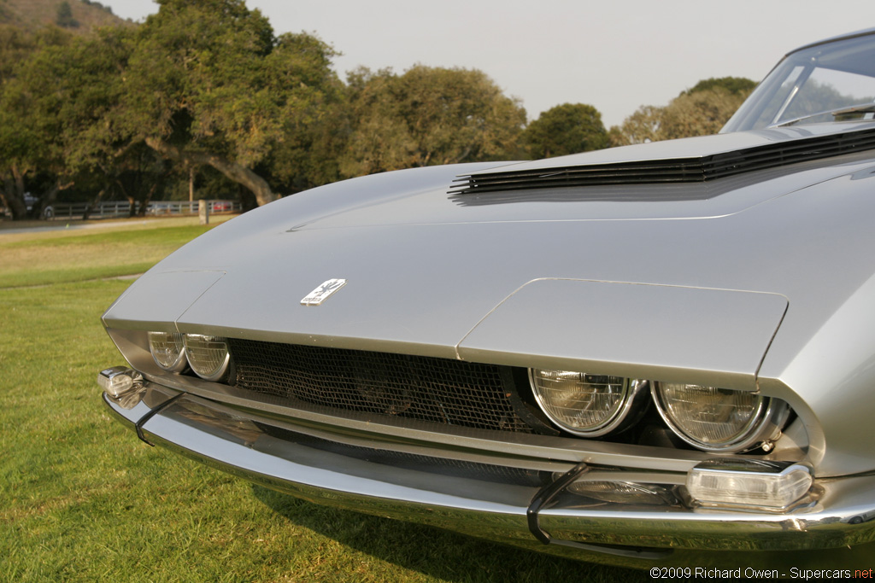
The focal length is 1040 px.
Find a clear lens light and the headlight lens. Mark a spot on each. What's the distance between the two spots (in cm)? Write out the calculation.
Clear lens light: at (749, 484), depth ≈ 116.9 cm
Headlight lens: at (718, 416), depth ≈ 126.1 cm
Gap across the image ≈ 6.6 cm
Depth gap = 126.1 − 116.9 = 9.2 cm
Distance = √(gap across the image² + depth gap²) = √(6.6² + 9.2²) = 11.3 cm
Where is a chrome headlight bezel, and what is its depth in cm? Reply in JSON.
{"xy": [738, 439], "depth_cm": 124.6}
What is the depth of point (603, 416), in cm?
133.5
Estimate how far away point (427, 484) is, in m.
1.363
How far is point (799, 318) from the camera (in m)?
1.186
